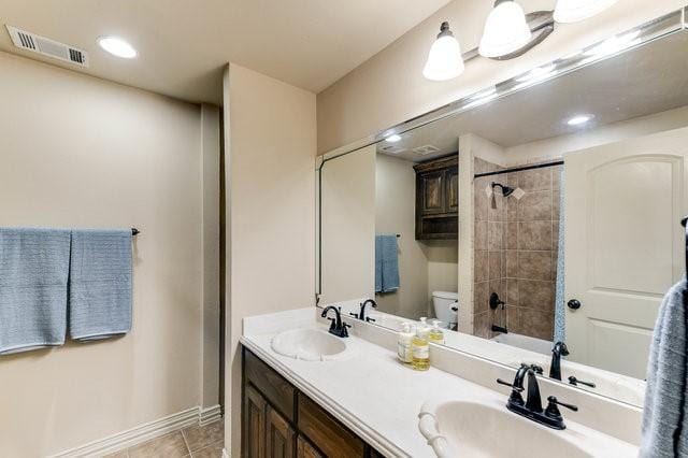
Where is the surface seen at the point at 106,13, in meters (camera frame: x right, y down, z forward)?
(-1.05, -0.96, 1.37)

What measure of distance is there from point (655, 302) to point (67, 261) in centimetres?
265

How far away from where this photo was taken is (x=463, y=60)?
128 cm

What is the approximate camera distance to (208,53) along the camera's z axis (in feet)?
5.48

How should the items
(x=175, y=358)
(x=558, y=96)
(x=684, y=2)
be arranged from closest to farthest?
(x=684, y=2), (x=558, y=96), (x=175, y=358)

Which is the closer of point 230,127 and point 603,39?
point 603,39

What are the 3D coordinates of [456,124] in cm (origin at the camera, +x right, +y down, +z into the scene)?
(50, -47, 138)

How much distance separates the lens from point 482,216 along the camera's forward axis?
1306 millimetres

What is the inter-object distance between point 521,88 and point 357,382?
127 centimetres

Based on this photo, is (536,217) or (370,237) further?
(370,237)

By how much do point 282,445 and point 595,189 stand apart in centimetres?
158

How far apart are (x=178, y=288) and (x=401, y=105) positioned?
75.6 inches

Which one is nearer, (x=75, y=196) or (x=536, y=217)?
(x=536, y=217)

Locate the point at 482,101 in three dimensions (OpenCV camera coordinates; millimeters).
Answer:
(561, -517, 1256)

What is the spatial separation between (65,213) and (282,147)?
1335 mm

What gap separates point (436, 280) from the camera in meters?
1.48

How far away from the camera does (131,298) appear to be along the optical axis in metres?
1.99

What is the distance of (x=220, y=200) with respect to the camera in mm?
2410

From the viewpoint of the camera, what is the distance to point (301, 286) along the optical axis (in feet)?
6.75

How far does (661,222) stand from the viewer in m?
0.87

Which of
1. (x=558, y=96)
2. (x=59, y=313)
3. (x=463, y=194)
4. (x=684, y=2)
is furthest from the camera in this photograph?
(x=59, y=313)

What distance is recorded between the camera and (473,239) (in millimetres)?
1333

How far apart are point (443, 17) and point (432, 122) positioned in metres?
0.44
